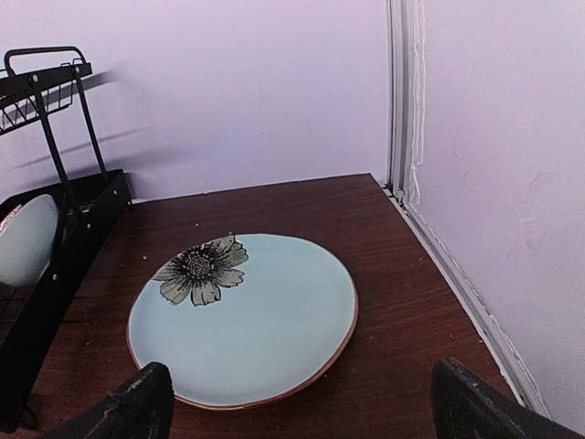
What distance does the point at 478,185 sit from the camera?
11.84 inches

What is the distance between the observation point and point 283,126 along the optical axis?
1.491 ft

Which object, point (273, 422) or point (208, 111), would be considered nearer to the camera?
point (273, 422)

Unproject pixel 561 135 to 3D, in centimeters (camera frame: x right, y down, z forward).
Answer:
(20.4, -6.2, 17.2)

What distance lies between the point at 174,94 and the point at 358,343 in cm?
40.7

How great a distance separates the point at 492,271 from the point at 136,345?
34.9cm

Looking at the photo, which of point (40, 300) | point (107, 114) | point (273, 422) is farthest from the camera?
point (107, 114)

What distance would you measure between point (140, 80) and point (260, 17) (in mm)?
198

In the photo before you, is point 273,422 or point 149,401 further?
point 273,422

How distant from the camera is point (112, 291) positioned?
11.79 inches

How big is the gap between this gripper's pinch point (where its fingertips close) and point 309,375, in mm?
107

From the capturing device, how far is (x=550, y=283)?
19.6 centimetres

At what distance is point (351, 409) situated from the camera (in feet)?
0.597

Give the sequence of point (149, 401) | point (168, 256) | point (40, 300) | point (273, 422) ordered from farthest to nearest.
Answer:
1. point (168, 256)
2. point (40, 300)
3. point (273, 422)
4. point (149, 401)

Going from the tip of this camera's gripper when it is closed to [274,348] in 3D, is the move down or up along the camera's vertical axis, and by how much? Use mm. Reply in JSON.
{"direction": "down", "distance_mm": 46}

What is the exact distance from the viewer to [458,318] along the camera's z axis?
23.4cm

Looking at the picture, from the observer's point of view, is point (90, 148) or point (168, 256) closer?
point (168, 256)

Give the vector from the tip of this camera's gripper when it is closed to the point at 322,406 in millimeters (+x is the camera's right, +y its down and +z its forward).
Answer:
(16, 75, 94)

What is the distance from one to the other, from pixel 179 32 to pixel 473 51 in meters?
0.380

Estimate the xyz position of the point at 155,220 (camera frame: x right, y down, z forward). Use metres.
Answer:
(-0.207, 0.005, 0.426)

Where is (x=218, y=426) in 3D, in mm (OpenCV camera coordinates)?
(-53, 143, 175)

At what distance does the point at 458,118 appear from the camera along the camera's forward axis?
31.9 centimetres

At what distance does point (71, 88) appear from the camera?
362mm

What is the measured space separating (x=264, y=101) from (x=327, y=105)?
0.094 m

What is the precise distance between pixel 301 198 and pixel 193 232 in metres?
0.159

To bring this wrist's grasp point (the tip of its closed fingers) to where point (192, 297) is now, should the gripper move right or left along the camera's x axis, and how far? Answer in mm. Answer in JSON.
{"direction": "left", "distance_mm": 100}

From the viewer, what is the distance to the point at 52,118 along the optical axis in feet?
1.306
